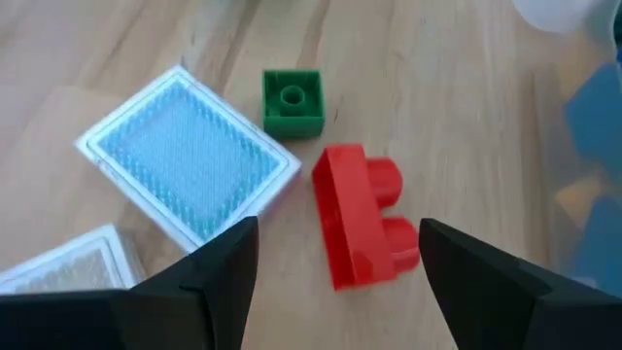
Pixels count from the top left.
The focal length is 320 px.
- If the image is revealed gradually from the bottom up, which of the red block at x=372, y=246 or the small green block at x=293, y=87 appears last?
- The small green block
- If this image were rotated a full 360 degrees, on which side of the blue-backed white-bordered card at x=189, y=158 would the red block at x=372, y=246 be, right or left?
- Right
- If I pad the canvas so the blue-backed white-bordered card at x=189, y=158 ends up centred, which side needs the extra padding, left or right?
- Left
- Ranking the objects by how close they appear to the image's bottom edge, closest first, does the red block at x=372, y=246 rank above the blue-backed white-bordered card at x=189, y=158?
- Yes
